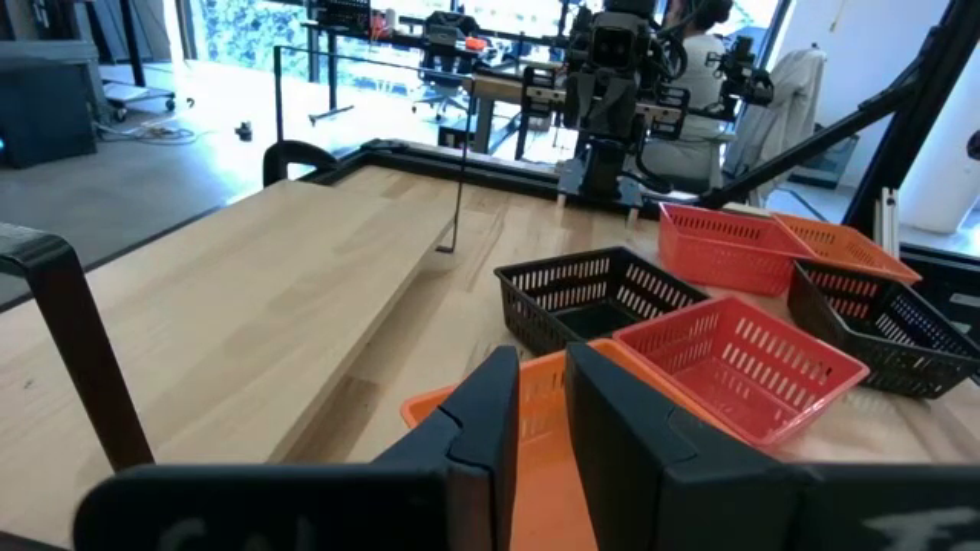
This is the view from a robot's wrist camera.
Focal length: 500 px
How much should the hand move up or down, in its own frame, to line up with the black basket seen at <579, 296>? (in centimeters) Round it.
down by 13 centimeters
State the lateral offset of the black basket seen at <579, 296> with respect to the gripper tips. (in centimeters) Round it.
right by 7 centimeters
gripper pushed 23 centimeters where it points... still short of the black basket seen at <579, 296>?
yes
